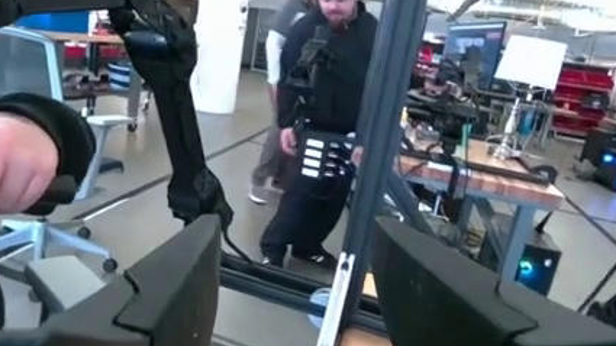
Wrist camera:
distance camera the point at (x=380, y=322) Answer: 69.3 cm.
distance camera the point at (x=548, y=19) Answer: 531.8 cm.
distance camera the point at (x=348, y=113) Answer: 208.0 cm.
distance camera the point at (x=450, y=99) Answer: 215.0 cm.
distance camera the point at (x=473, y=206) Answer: 302.8 cm.
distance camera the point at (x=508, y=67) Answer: 229.0 cm.
